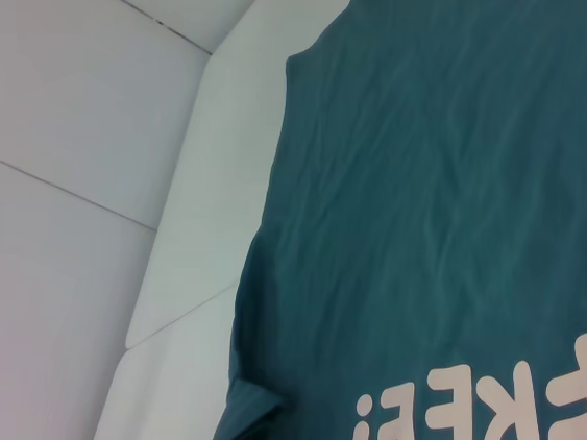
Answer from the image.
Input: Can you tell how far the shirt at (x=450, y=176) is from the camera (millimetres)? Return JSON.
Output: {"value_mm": 422}
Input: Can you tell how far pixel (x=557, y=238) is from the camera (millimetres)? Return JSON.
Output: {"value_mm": 324}
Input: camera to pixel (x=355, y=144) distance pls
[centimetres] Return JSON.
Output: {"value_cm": 55.5}
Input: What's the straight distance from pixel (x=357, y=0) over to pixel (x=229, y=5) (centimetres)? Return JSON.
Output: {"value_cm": 48.0}
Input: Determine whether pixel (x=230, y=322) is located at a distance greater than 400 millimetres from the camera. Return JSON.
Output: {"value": true}
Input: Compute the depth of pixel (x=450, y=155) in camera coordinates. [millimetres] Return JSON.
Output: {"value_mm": 432}
